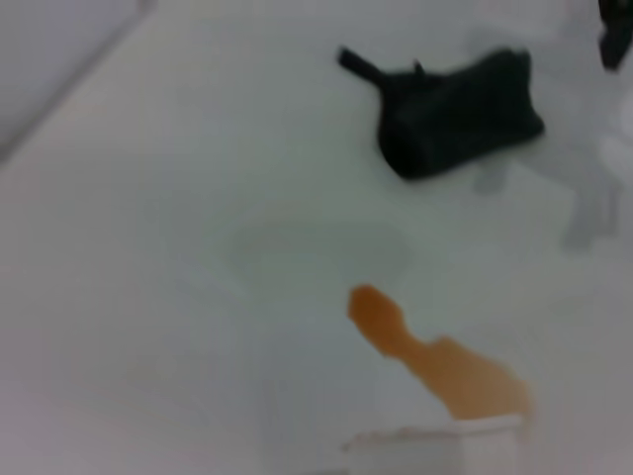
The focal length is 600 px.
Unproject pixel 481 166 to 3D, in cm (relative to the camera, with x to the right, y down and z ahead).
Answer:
(11.3, -4.9, 40.1)

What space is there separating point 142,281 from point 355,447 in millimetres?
146

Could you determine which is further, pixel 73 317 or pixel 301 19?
pixel 301 19

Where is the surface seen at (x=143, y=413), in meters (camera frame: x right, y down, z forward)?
(-0.078, 0.082, 0.286)

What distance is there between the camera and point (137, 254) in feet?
1.133

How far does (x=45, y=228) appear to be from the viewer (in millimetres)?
355

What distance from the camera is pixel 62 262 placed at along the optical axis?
1.116 ft

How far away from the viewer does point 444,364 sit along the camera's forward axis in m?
0.307

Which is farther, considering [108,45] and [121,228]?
[108,45]

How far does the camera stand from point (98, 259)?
34.2 centimetres

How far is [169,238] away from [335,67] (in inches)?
7.94

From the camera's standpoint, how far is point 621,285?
0.343m

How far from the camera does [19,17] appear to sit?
0.370 m

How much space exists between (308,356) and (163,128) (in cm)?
20.0

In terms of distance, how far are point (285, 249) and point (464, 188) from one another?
126 mm

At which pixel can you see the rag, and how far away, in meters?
(455,113), 0.393 meters

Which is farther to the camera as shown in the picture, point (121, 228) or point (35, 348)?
point (121, 228)

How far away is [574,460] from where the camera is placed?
27.8 cm
